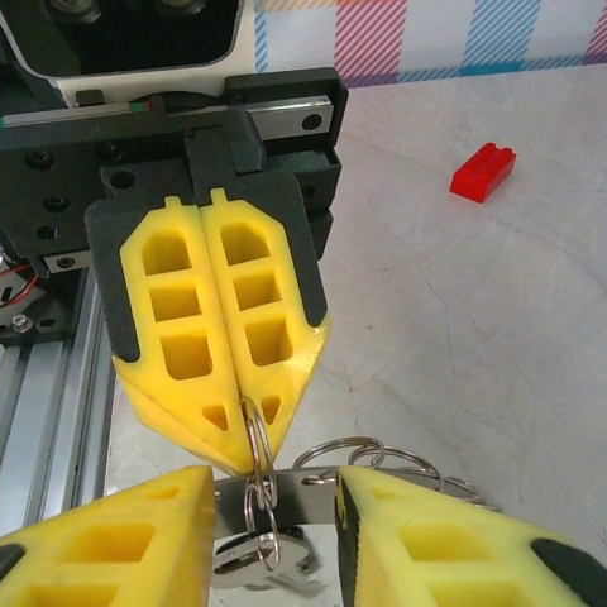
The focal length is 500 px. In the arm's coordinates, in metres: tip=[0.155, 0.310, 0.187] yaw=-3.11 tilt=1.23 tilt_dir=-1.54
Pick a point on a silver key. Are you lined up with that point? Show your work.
Silver key: at (238, 565)
Where the gripper would land, going straight down: (275, 526)
Error right in the picture ≈ -0.008 m
Error up in the picture ≈ -0.005 m
Picture right, in the arm's axes = (cos(yaw), sin(yaw)) = (cos(-3.11), sin(-3.11)) = (-1.000, -0.032)
Picture up, in the arm's axes = (-sin(yaw), cos(yaw)) = (0.032, -1.000)
Move = error right × picture right + error up × picture up = -0.008 × (-1.000, -0.032) + (-0.005) × (0.032, -1.000) = (0.008, 0.005) m
Target = tip + move = (0.155, 0.310) + (0.008, 0.005) = (0.163, 0.315) m
Distance to move = √(0.008² + 0.005²) = 0.009 m
Lined up (within 0.02 m)? 0.009 < 0.02, so yes
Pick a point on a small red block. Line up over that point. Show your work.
Small red block: at (482, 173)
Where the gripper would land, going straight down: (275, 526)
Error right in the picture ≈ 0.186 m
Error up in the picture ≈ 0.345 m
Picture right, in the arm's axes = (cos(yaw), sin(yaw)) = (cos(-3.11), sin(-3.11)) = (-1.000, -0.032)
Picture up, in the arm's axes = (-sin(yaw), cos(yaw)) = (0.032, -1.000)
Move = error right × picture right + error up × picture up = 0.186 × (-1.000, -0.032) + 0.345 × (0.032, -1.000) = (-0.175, -0.351) m
Target = tip + move = (0.155, 0.310) + (-0.175, -0.351) = (-0.020, -0.041) m
Distance to move = √((-0.175)² + (-0.351)²) = 0.392 m
Lined up already (within 0.02 m)? 0.392 ≥ 0.02, so no
